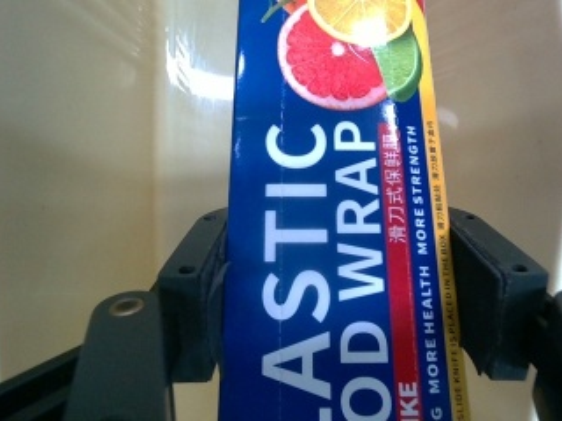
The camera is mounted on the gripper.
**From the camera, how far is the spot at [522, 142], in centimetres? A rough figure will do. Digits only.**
12

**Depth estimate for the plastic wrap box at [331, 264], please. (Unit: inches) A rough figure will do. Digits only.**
3

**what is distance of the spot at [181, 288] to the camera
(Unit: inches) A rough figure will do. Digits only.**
3

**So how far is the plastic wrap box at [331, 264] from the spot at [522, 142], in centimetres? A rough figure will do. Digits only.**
8

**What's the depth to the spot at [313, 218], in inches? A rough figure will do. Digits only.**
3

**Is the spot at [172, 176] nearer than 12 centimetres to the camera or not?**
Nope.

